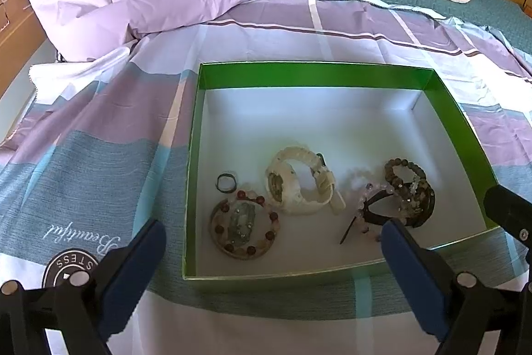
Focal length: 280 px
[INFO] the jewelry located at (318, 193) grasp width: 0.064m
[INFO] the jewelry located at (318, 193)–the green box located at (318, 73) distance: 0.127m
